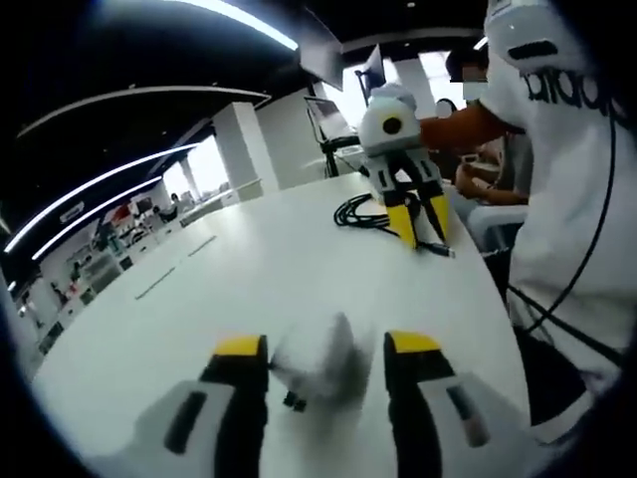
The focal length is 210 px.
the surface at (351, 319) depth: 13.8 cm
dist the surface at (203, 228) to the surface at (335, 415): 78.2 cm
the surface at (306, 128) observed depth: 496.8 cm
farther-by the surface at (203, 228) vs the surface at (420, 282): 55.0 cm
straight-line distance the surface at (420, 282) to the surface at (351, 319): 6.1 cm
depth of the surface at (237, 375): 6.5 cm
